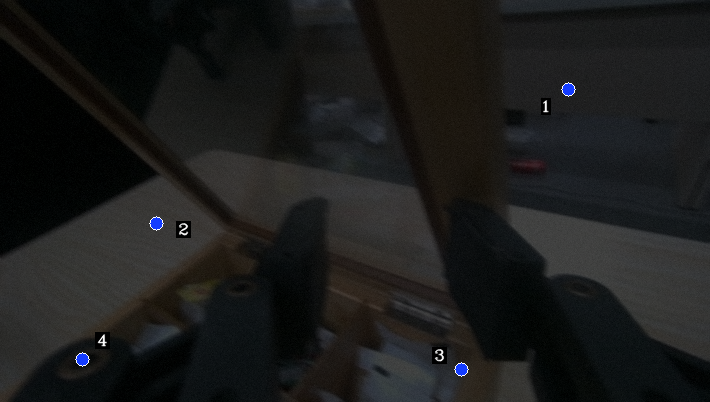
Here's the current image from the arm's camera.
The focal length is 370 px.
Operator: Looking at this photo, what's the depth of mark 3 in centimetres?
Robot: 19.6
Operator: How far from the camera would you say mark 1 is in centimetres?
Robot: 131.7
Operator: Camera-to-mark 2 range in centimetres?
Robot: 47.3
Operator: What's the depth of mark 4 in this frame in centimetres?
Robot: 5.2
